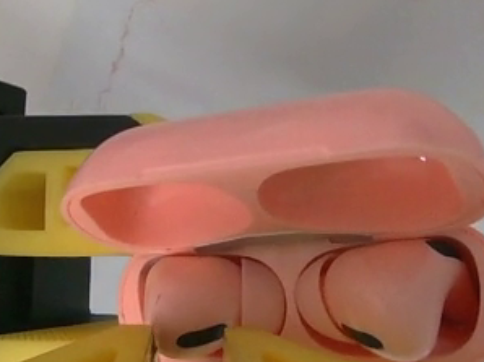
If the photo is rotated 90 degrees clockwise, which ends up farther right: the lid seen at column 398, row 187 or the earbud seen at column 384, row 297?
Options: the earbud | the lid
the lid
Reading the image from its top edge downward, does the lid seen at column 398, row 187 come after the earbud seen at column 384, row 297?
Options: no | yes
no
